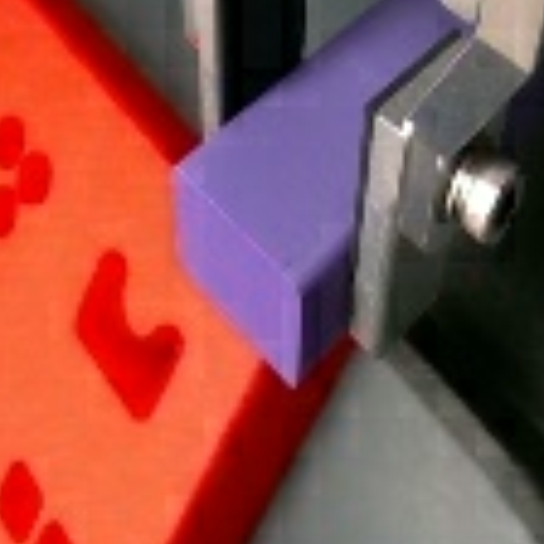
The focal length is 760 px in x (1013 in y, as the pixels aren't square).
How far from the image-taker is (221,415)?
0.753 ft

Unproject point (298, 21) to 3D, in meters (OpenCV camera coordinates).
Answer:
(0.006, -0.039, 0.165)

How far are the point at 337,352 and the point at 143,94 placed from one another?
0.11 meters

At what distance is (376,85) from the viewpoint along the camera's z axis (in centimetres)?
16.7

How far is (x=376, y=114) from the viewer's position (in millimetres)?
126

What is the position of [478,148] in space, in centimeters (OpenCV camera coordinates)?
(3.3, -1.4, 12.3)

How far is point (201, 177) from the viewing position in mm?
152

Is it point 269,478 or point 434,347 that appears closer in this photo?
point 434,347

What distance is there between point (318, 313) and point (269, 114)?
0.04m

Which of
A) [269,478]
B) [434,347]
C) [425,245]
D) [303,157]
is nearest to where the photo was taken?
[425,245]

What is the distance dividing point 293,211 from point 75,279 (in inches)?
5.53

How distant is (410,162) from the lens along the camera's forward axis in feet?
0.40

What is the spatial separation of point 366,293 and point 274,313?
18mm

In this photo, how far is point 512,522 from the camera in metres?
0.23

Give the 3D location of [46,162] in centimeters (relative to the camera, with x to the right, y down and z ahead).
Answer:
(-8.4, -3.0, 28.7)

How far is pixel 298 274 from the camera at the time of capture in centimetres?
14.0

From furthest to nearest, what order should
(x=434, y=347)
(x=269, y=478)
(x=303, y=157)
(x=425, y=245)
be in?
(x=269, y=478), (x=434, y=347), (x=303, y=157), (x=425, y=245)

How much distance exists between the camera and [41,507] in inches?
10.97

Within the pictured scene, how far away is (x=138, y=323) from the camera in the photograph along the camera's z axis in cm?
25.0

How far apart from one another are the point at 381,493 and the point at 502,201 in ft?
0.48

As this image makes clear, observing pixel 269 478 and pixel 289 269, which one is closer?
pixel 289 269

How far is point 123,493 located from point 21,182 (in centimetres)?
10.0
